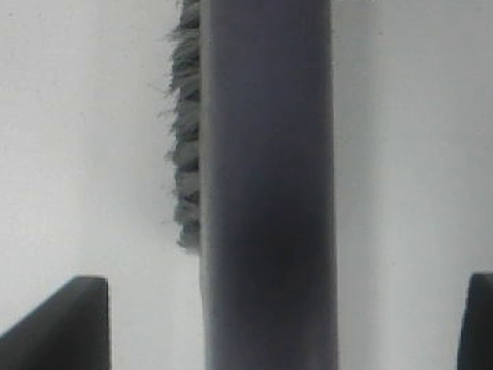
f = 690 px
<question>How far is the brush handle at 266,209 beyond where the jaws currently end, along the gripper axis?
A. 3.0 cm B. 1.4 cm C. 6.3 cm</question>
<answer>A</answer>
